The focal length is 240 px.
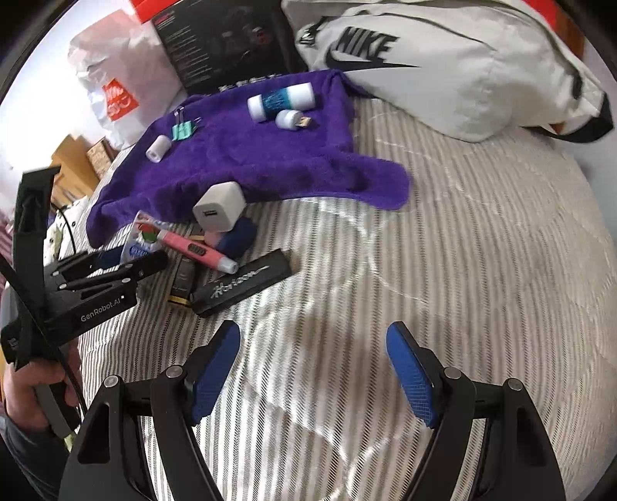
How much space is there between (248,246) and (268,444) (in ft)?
0.474

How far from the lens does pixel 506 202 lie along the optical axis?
6.17 inches

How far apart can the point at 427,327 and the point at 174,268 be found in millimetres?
207

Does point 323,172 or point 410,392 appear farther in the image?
point 323,172

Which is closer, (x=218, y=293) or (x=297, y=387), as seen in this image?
(x=297, y=387)

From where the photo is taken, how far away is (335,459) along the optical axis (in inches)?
4.19

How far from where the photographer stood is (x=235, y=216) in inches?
6.39

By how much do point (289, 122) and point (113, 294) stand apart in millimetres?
224

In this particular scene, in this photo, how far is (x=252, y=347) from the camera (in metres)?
0.147

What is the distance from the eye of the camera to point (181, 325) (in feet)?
0.535

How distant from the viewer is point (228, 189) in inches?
6.22

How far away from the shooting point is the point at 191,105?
0.937 feet

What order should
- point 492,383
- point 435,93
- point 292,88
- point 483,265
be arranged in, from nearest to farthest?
point 492,383 < point 483,265 < point 435,93 < point 292,88

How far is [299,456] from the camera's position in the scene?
110mm

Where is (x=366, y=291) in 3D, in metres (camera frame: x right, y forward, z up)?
(0.034, 0.150, -0.019)

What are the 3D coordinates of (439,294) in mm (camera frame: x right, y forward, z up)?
(82, 139, -21)

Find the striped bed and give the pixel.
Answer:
[481,269]

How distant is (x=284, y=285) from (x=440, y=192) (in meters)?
0.146
